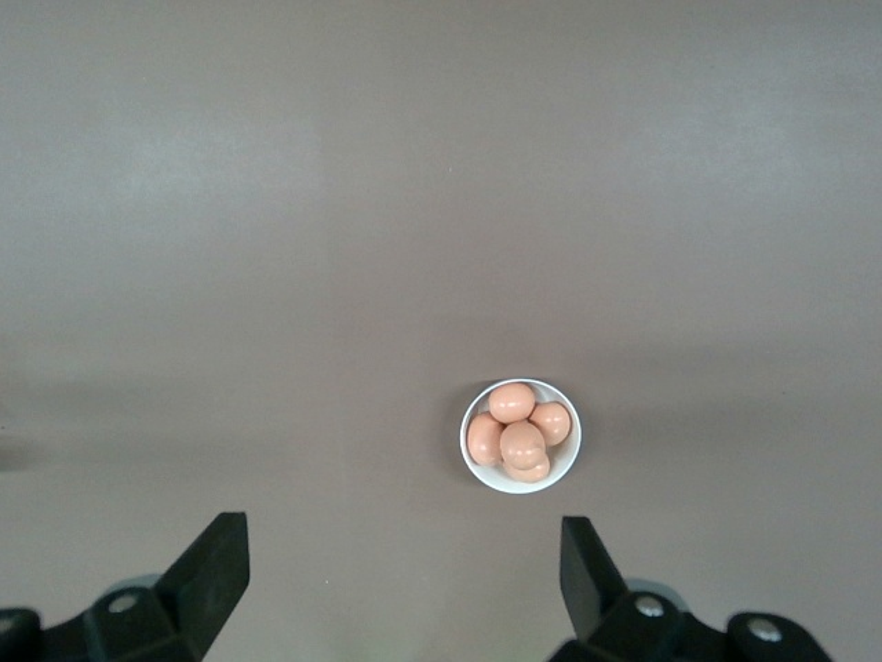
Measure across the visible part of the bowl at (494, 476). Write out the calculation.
True span ~ 12.0 cm
Edges: (460, 435), (580, 435)
Span in pixels = 580 - 460 = 120 px
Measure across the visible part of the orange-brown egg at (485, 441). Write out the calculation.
True span ~ 5.1 cm
Edges: (485, 413), (485, 465)
Span in pixels = 465 - 413 = 52 px
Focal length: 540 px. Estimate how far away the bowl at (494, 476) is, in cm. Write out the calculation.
Distance = focal length * true span / span in pixels = 540 * 12.0 / 120 = 54.0 cm
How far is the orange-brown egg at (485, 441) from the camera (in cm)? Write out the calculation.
Distance = focal length * true span / span in pixels = 540 * 5.1 / 52 = 53.0 cm
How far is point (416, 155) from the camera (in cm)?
52.2
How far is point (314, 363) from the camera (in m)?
0.56
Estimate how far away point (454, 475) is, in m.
0.58
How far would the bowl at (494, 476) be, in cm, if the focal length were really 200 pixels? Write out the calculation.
Distance = focal length * true span / span in pixels = 200 * 12.0 / 120 = 20.0 cm
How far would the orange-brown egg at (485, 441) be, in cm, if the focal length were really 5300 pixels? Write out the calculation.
Distance = focal length * true span / span in pixels = 5300 * 5.1 / 52 = 519.8 cm
